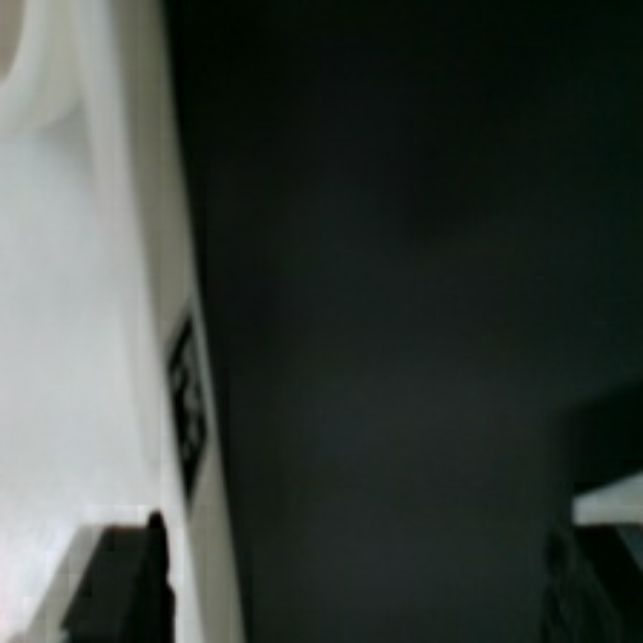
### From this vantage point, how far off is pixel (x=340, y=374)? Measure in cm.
13.0 centimeters.

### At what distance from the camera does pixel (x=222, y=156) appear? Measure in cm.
11.6 centimeters.

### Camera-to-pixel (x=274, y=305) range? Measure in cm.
12.5 centimeters.

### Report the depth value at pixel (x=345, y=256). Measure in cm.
12.3 centimeters.

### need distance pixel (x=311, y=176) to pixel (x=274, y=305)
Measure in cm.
2.3 centimeters.

